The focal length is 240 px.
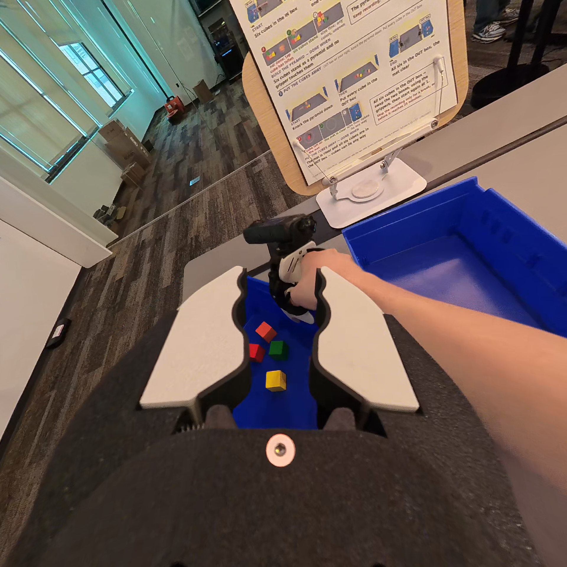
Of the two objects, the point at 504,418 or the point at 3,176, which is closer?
the point at 504,418

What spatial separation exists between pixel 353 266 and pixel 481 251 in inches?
11.04

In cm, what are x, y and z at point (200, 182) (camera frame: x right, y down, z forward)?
(-104.0, -126.2, 298.7)

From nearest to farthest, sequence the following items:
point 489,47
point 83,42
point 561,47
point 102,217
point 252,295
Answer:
point 252,295 < point 561,47 < point 489,47 < point 102,217 < point 83,42

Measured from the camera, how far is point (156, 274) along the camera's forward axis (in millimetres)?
2191

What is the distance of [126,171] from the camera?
4053 mm

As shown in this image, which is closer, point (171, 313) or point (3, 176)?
point (171, 313)

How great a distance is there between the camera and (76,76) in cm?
461.3

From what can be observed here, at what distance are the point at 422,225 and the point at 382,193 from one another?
179 millimetres

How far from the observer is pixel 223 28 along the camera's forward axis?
4858 millimetres

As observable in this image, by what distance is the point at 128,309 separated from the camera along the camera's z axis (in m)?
2.06

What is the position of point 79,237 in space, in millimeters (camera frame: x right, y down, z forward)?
(-2279, -517, 2659)

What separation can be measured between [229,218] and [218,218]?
0.507 ft

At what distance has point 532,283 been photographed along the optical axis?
319 mm

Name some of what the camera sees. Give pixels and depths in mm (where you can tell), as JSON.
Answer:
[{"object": "grey table", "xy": [506, 129], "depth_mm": 519}, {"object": "white stand", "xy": [399, 199]}, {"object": "blue box", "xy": [276, 407], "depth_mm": 392}]

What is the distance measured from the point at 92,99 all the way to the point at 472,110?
6.51 meters

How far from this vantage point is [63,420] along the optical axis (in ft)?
5.35

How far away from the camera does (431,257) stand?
0.43 meters
